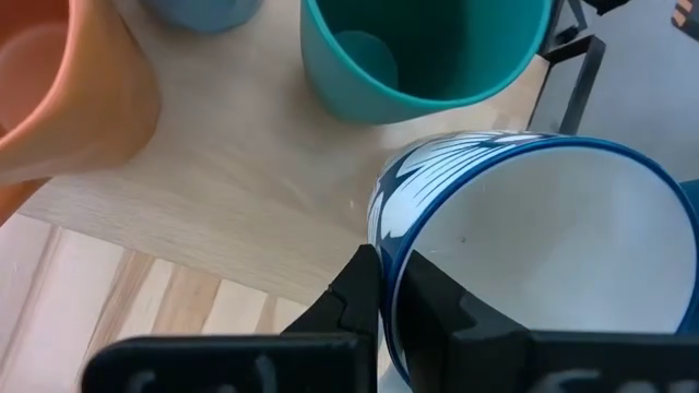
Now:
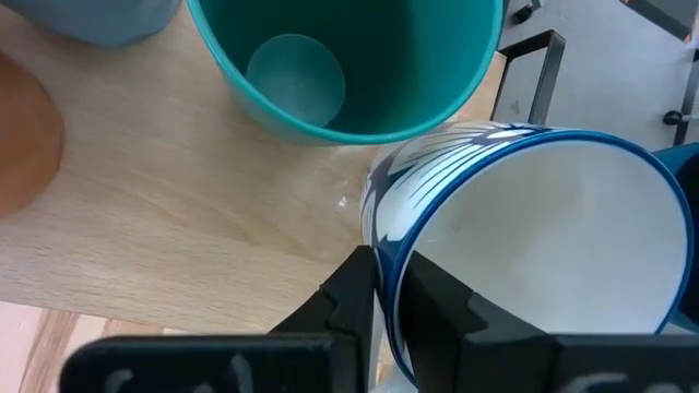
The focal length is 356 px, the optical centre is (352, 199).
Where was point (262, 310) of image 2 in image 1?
[308, 274]
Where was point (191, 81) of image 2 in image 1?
[266, 66]
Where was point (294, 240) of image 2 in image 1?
[341, 214]
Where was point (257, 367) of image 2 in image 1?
on the gripper
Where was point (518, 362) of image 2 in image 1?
on the gripper
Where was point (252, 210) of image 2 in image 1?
[307, 183]
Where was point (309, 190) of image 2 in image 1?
[358, 171]
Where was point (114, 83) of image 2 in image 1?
[203, 63]
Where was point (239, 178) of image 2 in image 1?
[298, 154]
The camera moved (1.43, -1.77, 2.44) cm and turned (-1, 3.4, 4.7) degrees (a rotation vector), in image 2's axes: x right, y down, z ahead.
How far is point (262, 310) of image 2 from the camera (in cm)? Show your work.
Match in image 1: (308, 274)
Lens distortion: small
Corrected for the turn = (308, 274) rotated by (1, -3.4, -4.7) degrees = (293, 272)
Disparity in y = 272 - 310 = -38 px
Pixels from centre = 272 - 199 = 73 px
Depth = (focal length · move down - pixels from centre · move ahead) / disparity = (356 · (-1.77) - 73 · 2.44) / (-38) = (-630.12 - 178.12) / (-38) = -808.24 / (-38) = 21.3 cm
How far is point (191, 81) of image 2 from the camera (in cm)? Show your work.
Match in image 1: (266, 66)
Lens distortion: small
Corrected for the turn = (266, 66) rotated by (1, -3.4, -4.7) degrees = (231, 65)
Disparity in x = 231 - 191 = 40 px
Pixels from centre = 231 - 352 = -121 px
Depth = (focal length · move right - pixels from centre · move ahead) / disparity = (356 · 1.43 - (-121) · 2.44) / 40 = (509.08 - (-295.24)) / 40 = 804.32 / 40 = 20.1 cm
